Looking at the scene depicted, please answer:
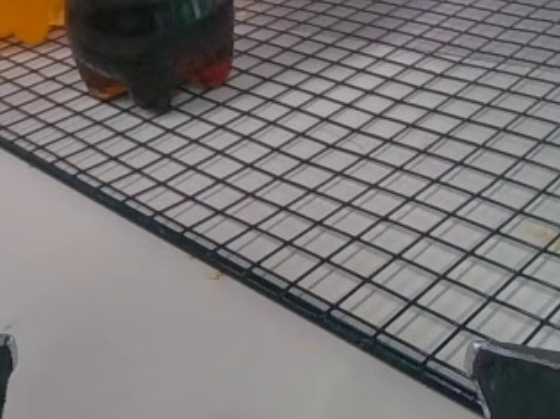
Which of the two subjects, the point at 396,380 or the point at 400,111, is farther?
the point at 400,111

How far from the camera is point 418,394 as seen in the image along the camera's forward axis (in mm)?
154

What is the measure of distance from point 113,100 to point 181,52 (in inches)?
1.69

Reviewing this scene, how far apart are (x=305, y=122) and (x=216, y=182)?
49mm

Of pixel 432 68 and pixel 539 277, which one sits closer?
pixel 539 277

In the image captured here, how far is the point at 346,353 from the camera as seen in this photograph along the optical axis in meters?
0.165

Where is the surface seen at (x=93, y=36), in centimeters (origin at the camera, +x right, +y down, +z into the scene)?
(-6.5, -6.0, 24.6)

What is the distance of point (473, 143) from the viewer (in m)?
0.238

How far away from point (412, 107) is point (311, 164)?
52mm

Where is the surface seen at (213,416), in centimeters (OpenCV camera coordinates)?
(-1.4, 4.5, 14.9)

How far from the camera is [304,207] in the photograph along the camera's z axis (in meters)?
0.212

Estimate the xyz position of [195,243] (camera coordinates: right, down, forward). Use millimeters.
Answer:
(-24, 9, 195)

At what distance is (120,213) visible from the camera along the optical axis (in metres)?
0.211

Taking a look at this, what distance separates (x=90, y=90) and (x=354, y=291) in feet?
0.495

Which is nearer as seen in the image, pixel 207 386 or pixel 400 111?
pixel 207 386

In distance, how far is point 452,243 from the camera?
19.5 centimetres

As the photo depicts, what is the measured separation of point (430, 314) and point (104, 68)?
0.148 m

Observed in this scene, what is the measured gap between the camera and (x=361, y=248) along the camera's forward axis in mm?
196

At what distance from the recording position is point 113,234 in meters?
0.205

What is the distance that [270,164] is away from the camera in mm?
234
